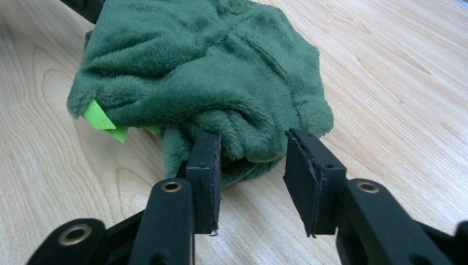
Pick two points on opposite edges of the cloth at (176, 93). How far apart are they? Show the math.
True size ≈ 13.2 cm
Opposite edges: (70, 93), (323, 93)
Size in the image = 323 - 70 = 253 px
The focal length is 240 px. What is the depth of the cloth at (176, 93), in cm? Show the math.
Distance = focal length * true size / size in the image = 240 * 13.2 / 253 = 12.5 cm
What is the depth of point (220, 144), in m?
0.094
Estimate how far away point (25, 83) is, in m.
0.165
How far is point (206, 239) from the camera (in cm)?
12.9
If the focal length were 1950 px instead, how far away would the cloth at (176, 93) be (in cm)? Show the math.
Distance = focal length * true size / size in the image = 1950 * 13.2 / 253 = 101.7 cm
